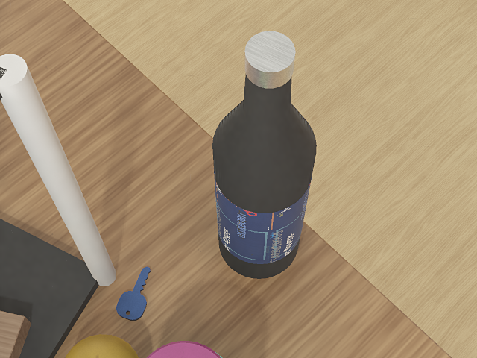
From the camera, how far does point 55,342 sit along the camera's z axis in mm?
666

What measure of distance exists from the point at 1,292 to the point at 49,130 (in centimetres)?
28.0

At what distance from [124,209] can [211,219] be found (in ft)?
0.280

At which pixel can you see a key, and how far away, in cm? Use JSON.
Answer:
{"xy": [133, 299], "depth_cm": 69.2}

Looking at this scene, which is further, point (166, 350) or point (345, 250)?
point (345, 250)

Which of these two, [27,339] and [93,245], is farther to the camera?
[27,339]

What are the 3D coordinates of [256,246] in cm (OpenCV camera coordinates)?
(1.5, 5.6, 63.2)

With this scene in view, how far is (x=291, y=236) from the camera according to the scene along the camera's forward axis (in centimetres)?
63.8

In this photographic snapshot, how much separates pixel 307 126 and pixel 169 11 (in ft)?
4.395

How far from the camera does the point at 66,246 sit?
28.30 inches

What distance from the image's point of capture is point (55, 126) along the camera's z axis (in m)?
0.777

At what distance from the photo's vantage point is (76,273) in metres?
0.694

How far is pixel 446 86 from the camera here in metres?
1.720

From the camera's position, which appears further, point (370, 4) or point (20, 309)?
point (370, 4)

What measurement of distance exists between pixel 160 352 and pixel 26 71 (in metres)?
0.256

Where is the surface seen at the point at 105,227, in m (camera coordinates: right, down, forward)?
(-0.127, 0.047, 0.727)

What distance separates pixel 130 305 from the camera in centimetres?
69.0

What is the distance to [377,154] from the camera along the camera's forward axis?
5.391ft
